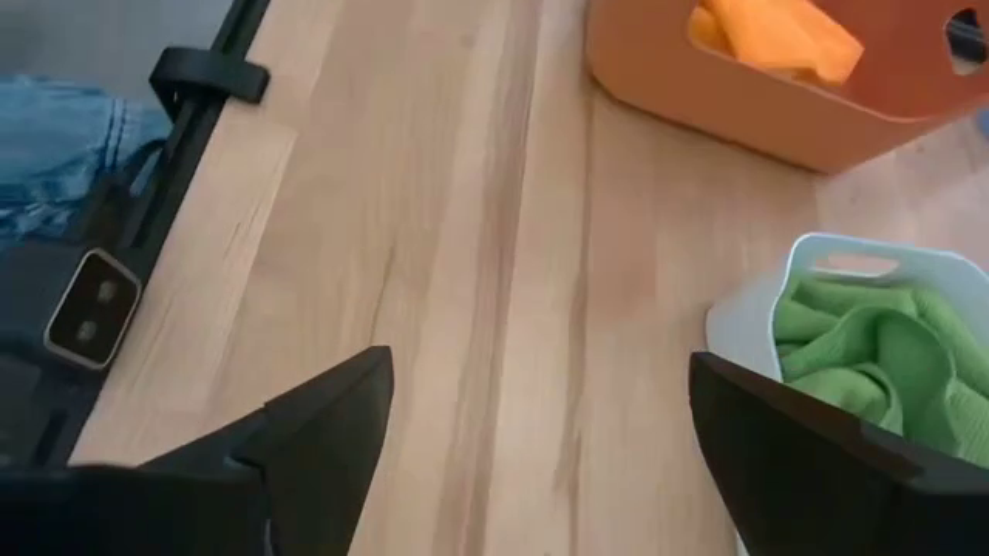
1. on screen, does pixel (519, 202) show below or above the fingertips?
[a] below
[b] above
b
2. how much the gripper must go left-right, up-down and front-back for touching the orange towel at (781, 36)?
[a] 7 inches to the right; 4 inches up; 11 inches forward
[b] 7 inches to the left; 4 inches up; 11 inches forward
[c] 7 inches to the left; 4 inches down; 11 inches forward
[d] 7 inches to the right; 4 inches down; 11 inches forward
a
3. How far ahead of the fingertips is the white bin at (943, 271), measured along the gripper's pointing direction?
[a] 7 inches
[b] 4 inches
a
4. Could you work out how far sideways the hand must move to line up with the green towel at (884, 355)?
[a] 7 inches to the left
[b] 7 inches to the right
b
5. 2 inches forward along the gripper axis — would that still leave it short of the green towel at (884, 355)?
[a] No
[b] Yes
b
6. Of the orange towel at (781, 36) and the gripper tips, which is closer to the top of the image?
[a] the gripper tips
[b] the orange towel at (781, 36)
b
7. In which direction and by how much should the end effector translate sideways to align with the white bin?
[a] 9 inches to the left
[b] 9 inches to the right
b
